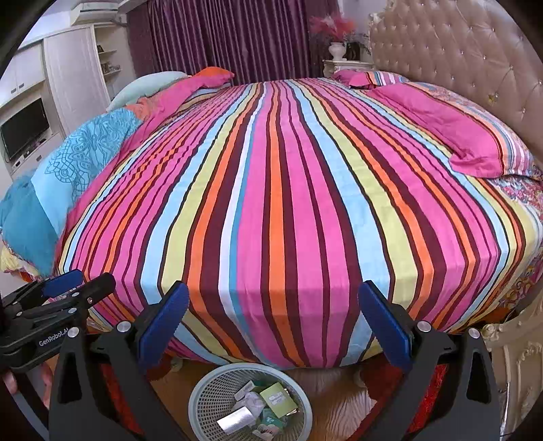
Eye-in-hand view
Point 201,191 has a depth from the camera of 32.4cm.
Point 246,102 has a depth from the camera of 75.7cm.
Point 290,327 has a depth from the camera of 22.4cm.
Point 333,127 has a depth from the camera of 45.2cm.
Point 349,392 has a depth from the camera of 42.8cm.
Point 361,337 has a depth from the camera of 24.7cm.
